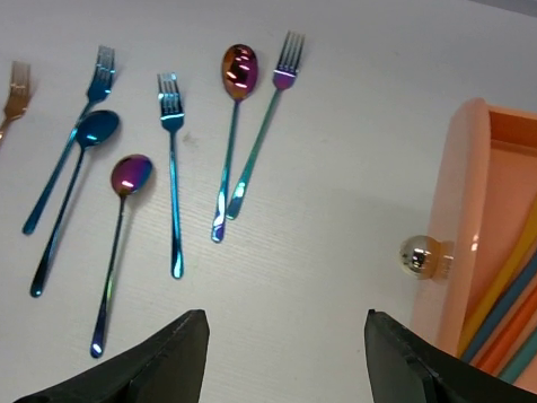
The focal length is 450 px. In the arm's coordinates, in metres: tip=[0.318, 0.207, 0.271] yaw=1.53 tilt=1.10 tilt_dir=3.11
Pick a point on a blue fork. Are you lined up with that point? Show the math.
Blue fork: at (100, 87)
Where the gripper would land if lowered vertically: (293, 350)
Offset right in the picture ≈ -0.203 m
Offset up in the picture ≈ 0.276 m
Picture right, in the arm's axes = (cos(yaw), sin(yaw)) = (cos(1.53), sin(1.53)) = (0.041, 0.999)
Picture up, in the arm's axes = (-sin(yaw), cos(yaw)) = (-0.999, 0.041)
Move = offset right × picture right + offset up × picture up = -0.203 × (0.041, 0.999) + 0.276 × (-0.999, 0.041) = (-0.284, -0.191) m
Goal = tip + move = (0.318, 0.207) + (-0.284, -0.191) = (0.034, 0.016) m
Length of the move = √((-0.284)² + (-0.191)²) = 0.342 m
Lined up (within 0.02 m)? 0.342 ≥ 0.02, so no
